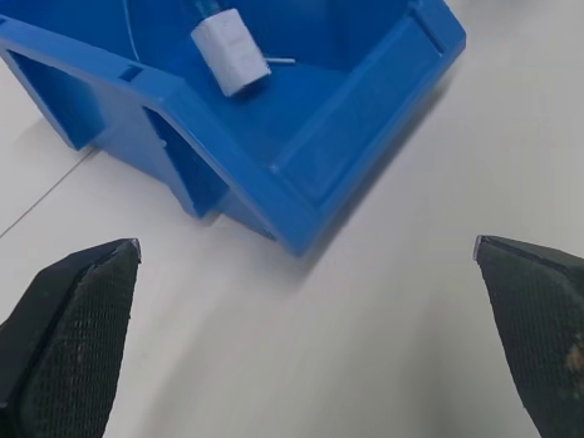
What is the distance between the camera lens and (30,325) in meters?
0.07

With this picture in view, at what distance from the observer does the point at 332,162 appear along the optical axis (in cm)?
17.1

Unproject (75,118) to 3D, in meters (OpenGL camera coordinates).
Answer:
(-0.107, 0.050, -0.239)

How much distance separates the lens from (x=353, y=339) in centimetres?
16.8

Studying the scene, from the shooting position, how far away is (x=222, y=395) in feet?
0.54

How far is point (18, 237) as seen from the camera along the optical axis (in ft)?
0.78

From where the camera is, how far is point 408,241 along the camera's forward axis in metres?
0.19

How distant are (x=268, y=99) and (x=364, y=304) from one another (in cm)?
12.7

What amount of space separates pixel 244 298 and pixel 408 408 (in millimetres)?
70

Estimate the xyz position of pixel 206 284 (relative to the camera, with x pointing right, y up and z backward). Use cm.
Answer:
(-3.3, -2.5, -19.3)

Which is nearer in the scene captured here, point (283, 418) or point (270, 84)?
point (283, 418)

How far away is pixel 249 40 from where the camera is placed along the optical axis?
0.24 meters

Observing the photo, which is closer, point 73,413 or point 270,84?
point 73,413

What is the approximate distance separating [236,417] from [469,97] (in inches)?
6.63

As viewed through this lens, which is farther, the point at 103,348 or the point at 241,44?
the point at 241,44

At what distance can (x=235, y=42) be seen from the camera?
24.0 centimetres

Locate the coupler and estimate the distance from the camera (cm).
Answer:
(229,52), 24.0 cm
